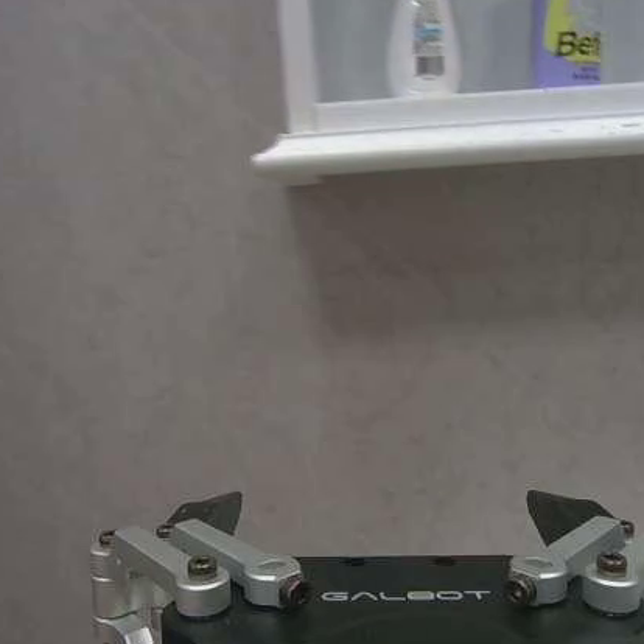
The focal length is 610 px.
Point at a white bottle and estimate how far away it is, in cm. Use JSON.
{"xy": [425, 66], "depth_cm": 39.2}
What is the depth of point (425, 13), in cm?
38.6
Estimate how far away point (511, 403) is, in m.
0.518
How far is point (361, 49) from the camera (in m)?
0.460
